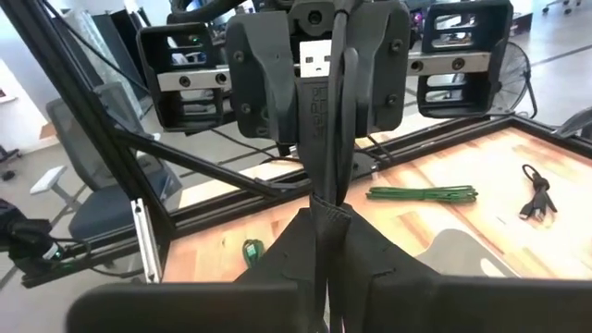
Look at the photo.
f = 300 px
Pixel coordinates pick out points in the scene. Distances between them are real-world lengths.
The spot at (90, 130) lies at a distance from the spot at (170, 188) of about one hundred forty-nine centimetres.
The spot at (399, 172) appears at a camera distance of fifty-seven centimetres.
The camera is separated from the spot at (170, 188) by one hundred eighty-five centimetres.
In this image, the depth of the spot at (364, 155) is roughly sixty centimetres.
